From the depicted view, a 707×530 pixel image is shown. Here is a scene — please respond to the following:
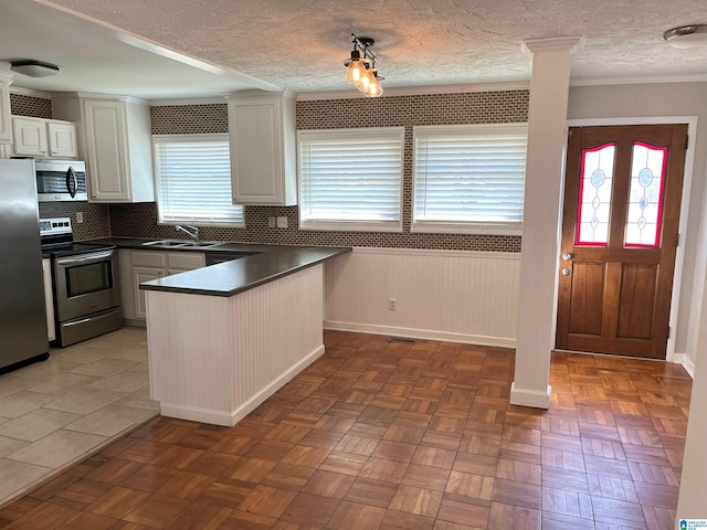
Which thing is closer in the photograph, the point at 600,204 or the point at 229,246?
the point at 600,204

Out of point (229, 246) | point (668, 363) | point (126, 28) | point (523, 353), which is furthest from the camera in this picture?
point (229, 246)

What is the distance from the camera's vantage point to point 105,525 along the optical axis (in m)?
2.24

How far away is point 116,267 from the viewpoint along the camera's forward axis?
5.29 m

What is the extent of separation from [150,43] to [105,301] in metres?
2.93

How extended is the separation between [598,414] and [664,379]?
1.03 m

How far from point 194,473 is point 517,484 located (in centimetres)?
166

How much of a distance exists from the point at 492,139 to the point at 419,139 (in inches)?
26.4

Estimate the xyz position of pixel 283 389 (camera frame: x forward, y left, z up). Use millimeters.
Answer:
(3752, 518, -918)

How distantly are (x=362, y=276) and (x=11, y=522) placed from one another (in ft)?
11.4

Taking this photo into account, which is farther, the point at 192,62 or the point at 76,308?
the point at 76,308

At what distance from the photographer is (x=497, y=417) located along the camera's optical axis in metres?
3.31

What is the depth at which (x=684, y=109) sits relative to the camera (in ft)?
13.4

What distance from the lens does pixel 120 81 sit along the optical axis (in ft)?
14.5

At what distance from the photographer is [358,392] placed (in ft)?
12.2

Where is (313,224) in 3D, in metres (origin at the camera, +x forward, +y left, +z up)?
(5.29, 0.42, 0.42)

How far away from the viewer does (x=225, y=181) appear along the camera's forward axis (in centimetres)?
551

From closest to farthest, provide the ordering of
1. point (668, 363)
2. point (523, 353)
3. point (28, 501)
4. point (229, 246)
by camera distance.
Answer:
point (28, 501)
point (523, 353)
point (668, 363)
point (229, 246)

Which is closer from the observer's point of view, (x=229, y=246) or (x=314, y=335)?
(x=314, y=335)

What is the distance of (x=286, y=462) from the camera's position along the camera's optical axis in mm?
2766

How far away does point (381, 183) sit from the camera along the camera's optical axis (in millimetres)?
5020

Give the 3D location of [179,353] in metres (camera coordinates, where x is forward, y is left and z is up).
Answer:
(3.23, 1.11, -0.57)

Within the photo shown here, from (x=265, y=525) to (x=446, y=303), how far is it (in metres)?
3.06
